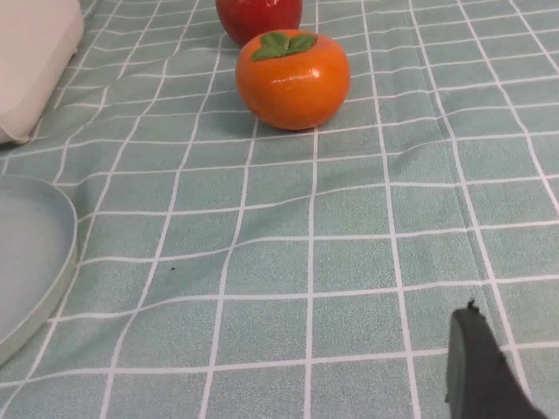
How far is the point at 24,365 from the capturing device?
0.284 m

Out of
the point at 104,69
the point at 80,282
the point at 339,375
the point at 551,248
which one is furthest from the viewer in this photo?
the point at 104,69

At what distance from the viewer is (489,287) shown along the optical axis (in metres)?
0.262

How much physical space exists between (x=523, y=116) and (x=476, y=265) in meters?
0.149

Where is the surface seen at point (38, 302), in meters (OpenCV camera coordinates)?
(-0.137, 0.053, 0.313)

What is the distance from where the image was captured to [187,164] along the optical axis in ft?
1.291

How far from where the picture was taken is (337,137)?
389 millimetres

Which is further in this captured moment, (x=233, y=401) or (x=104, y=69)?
(x=104, y=69)

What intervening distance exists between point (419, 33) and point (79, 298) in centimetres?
37.1

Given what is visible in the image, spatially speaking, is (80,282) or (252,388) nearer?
(252,388)

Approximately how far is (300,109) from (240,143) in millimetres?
57

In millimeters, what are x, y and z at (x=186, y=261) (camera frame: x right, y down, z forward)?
(-55, 31, 319)

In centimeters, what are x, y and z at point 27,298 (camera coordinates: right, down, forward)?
(-14.5, 5.1, 31.7)

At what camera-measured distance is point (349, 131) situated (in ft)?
1.284

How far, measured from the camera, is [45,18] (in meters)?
0.489

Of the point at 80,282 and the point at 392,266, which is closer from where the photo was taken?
the point at 392,266

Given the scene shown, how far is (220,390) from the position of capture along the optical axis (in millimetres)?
249

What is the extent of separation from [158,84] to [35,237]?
19.7cm

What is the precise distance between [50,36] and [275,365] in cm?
38.7

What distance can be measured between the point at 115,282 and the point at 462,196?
8.37 inches

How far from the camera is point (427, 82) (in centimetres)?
42.2

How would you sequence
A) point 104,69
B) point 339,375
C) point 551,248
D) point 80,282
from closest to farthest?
1. point 339,375
2. point 551,248
3. point 80,282
4. point 104,69

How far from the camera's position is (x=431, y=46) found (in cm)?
46.5
